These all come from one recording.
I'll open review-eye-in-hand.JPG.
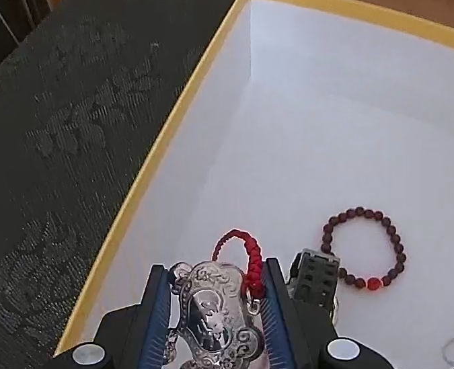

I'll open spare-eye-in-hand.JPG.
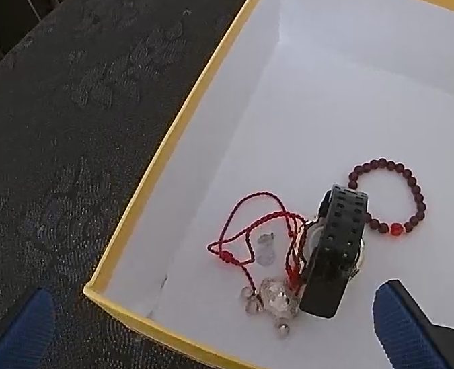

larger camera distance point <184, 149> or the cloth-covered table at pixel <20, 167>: the cloth-covered table at pixel <20, 167>
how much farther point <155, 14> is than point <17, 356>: 13.6 inches
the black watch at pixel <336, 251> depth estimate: 8.8 inches
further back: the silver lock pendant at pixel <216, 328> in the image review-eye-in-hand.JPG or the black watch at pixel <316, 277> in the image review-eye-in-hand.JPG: the black watch
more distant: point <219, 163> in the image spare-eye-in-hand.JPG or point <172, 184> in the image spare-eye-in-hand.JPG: point <219, 163> in the image spare-eye-in-hand.JPG
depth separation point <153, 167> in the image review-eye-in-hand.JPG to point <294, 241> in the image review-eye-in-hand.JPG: 3.3 inches
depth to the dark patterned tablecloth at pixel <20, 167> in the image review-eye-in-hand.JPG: 13.4 inches
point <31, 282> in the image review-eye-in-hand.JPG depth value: 11.3 inches
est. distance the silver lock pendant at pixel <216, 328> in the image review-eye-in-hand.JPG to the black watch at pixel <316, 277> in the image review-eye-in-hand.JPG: 5.0 inches
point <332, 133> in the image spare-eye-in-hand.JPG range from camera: 13.3 inches
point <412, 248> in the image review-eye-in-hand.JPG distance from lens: 11.5 inches
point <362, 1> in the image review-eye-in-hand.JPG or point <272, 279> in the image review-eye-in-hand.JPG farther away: point <362, 1> in the image review-eye-in-hand.JPG
